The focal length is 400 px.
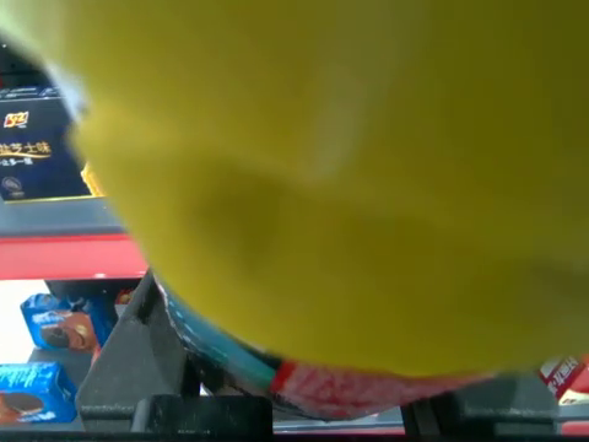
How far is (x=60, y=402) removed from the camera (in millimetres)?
555

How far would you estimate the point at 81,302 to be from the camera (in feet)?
1.96

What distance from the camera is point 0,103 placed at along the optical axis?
1.060ft

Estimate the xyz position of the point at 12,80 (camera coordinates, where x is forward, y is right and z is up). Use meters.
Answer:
(0.510, -0.377, 0.189)

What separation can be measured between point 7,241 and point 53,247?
41 millimetres

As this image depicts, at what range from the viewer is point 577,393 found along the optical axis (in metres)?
0.66

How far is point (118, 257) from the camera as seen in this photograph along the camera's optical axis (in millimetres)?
361

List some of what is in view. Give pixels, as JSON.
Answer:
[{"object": "yellow lid", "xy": [357, 172]}]

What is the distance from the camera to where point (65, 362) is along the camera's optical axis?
0.60 metres

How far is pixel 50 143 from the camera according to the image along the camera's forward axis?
0.35 metres

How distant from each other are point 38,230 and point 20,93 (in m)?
0.12

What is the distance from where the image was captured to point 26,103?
32.6cm

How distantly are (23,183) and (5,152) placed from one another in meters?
0.03

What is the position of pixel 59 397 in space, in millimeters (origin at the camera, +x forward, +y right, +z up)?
(554, -341, -256)
